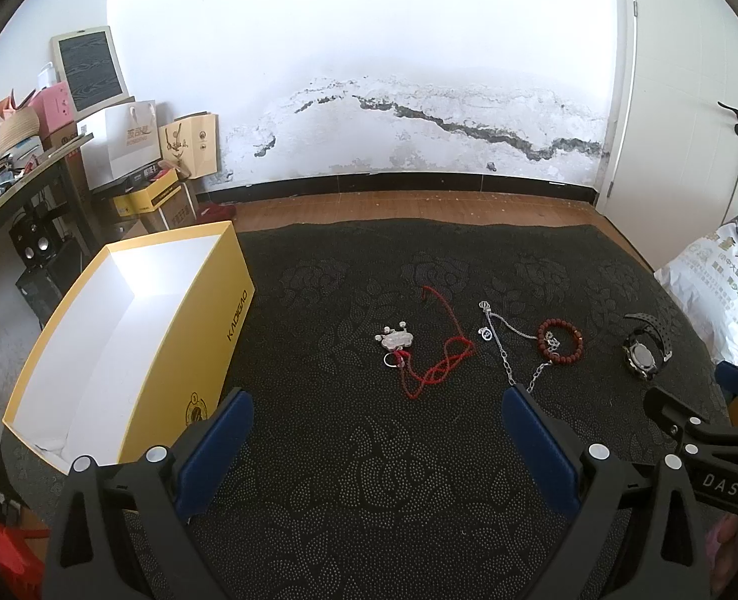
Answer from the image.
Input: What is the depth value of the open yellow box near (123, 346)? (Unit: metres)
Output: 0.325
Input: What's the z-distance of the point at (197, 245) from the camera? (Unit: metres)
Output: 0.336
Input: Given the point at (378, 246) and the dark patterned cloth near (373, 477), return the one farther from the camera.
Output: point at (378, 246)
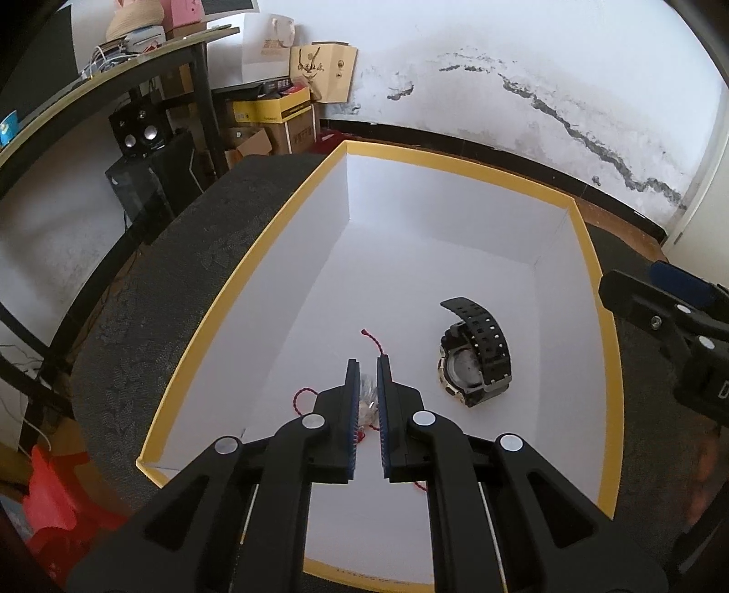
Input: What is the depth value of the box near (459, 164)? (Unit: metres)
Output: 0.232
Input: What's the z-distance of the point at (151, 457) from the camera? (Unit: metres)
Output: 0.092
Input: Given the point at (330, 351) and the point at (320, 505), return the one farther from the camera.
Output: point at (330, 351)
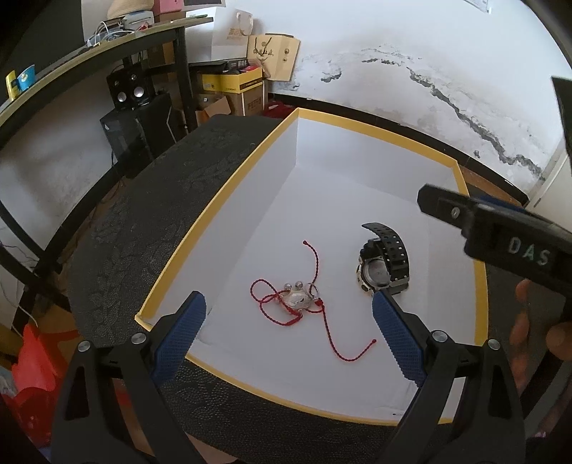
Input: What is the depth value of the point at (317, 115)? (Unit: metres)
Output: 0.269
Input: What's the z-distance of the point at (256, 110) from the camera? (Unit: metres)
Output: 1.274
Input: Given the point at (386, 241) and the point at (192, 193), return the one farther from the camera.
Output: point at (192, 193)
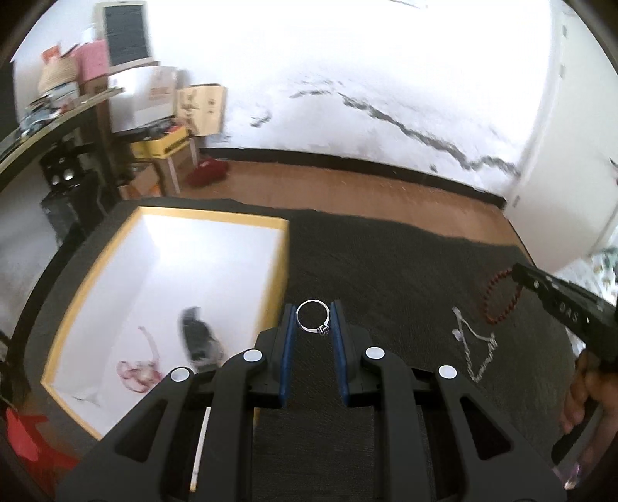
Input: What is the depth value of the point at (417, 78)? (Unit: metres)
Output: 1.050
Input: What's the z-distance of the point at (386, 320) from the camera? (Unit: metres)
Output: 0.324
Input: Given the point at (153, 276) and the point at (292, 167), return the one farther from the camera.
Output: point at (292, 167)
